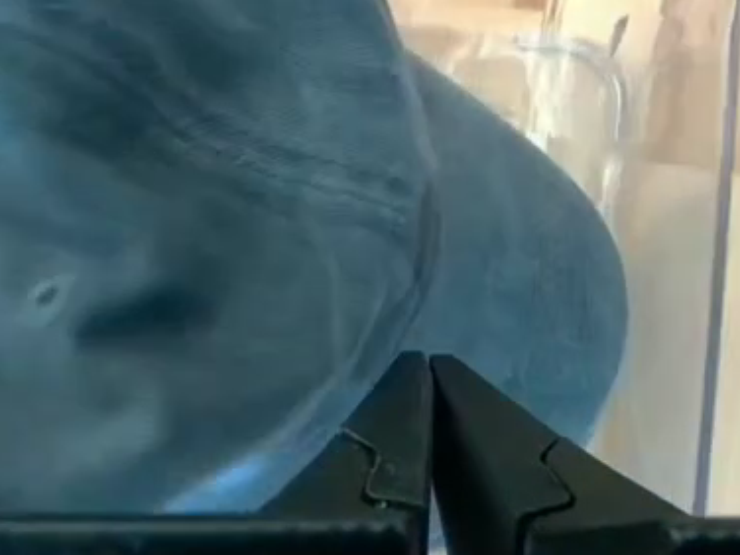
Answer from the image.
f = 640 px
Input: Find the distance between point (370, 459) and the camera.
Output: About 6.8 cm
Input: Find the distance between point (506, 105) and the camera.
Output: About 24.5 cm
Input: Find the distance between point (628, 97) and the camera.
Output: About 23.8 cm
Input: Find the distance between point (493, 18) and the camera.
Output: About 25.5 cm
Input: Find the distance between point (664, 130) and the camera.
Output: About 23.2 cm
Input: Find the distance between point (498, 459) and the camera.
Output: About 6.9 cm
